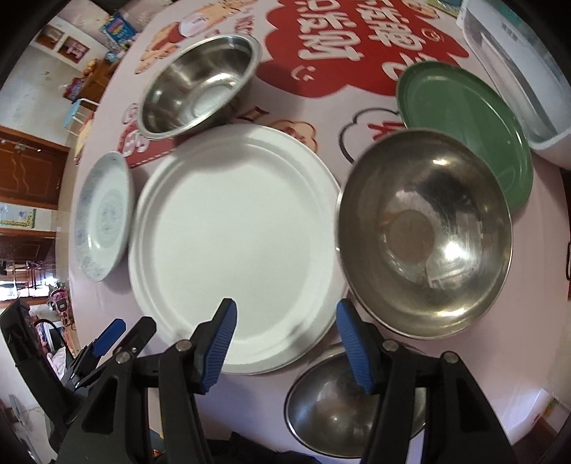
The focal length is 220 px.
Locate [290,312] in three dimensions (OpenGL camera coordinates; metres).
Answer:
(0.003, -0.056, -0.178)

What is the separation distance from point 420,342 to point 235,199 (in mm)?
212

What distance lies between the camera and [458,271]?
0.350 feet

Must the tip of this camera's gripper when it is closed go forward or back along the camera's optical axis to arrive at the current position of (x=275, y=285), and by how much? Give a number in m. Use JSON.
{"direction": "forward", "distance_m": 0.053}

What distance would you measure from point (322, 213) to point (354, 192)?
63 mm

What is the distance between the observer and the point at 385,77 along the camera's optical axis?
16.4cm

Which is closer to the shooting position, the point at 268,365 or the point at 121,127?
the point at 268,365

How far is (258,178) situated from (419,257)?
5.79 inches

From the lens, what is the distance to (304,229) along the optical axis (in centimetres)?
17.9

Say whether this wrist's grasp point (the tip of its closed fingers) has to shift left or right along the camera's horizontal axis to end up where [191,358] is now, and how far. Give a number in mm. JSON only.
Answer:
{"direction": "left", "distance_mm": 39}

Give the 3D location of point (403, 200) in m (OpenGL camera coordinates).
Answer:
(0.073, 0.028, -0.122)

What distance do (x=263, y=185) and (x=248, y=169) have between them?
0.024 metres

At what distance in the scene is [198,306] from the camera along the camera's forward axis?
20.0 centimetres

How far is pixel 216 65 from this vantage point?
0.617 feet

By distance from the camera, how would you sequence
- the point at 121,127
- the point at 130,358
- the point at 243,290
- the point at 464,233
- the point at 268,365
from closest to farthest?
the point at 130,358, the point at 464,233, the point at 268,365, the point at 243,290, the point at 121,127

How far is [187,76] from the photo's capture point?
0.631 feet

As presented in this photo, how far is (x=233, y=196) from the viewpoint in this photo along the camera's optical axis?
0.194 meters

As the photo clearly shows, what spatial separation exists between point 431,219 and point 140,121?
28.9cm

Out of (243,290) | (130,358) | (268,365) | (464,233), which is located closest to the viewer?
(130,358)

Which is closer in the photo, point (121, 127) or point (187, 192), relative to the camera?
point (187, 192)

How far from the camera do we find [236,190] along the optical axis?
7.63 inches

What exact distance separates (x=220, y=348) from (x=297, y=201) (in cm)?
13.2

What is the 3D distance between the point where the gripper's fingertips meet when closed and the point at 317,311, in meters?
0.045

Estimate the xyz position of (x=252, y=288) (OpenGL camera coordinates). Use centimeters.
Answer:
(-3.0, -3.7, -18.7)

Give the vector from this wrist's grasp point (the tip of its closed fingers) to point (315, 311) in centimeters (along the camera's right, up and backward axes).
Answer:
(2.2, -1.5, -3.8)

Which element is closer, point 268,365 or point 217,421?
point 268,365

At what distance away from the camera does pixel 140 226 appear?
21.3 centimetres
